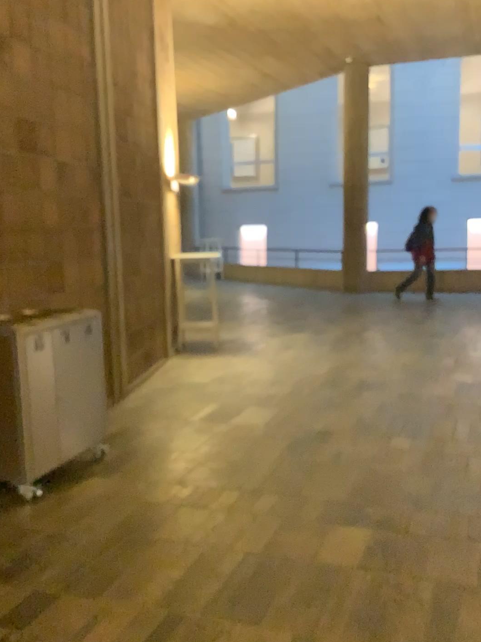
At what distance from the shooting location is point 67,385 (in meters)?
4.66

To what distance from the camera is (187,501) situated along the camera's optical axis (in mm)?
4085

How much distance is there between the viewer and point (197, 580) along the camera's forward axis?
10.4ft

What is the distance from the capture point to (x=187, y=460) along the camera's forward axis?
475 cm

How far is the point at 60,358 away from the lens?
458 cm

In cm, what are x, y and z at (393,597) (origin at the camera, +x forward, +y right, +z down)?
(302, 62, 113)

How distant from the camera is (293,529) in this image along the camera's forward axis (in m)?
3.71

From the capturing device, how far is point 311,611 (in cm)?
291

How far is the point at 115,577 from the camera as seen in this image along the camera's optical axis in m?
3.23

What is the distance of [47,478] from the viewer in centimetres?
452

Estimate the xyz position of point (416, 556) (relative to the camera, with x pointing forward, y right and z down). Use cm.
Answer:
(338, 81, 108)
